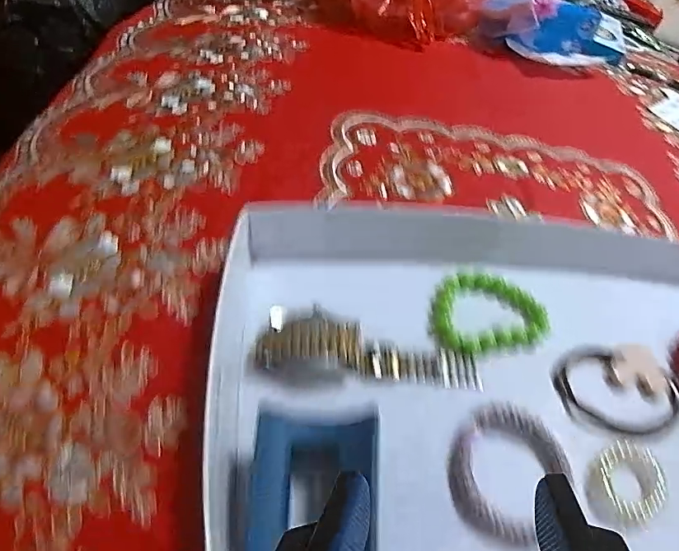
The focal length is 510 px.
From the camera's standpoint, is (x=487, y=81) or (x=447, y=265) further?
(x=487, y=81)

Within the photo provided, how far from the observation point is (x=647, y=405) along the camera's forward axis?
0.230 metres

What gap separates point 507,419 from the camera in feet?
0.717

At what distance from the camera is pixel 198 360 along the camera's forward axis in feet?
0.780

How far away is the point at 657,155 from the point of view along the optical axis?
0.434 m

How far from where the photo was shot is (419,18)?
0.503 metres

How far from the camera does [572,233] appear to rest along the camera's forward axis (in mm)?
278

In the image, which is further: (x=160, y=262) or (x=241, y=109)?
(x=241, y=109)

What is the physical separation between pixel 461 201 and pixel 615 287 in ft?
0.383

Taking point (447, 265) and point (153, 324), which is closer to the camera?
point (153, 324)

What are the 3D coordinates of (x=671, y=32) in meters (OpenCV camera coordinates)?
(1.729, -1.492, 2.196)

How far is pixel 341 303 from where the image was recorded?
263 mm

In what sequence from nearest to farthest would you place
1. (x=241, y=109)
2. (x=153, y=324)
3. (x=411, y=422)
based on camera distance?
(x=411, y=422) → (x=153, y=324) → (x=241, y=109)

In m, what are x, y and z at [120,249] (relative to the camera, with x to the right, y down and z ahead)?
(-0.131, -0.020, 0.285)

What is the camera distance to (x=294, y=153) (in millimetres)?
355

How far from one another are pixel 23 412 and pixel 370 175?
0.839ft

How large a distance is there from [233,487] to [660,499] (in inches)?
7.89

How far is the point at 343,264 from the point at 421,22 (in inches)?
14.15

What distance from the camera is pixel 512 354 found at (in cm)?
24.7

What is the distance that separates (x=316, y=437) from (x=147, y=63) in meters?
0.433

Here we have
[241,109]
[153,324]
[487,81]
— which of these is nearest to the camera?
[153,324]

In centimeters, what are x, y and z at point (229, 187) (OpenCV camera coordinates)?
(-7.3, -5.9, 32.6)

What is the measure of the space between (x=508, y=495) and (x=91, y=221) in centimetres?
28.9
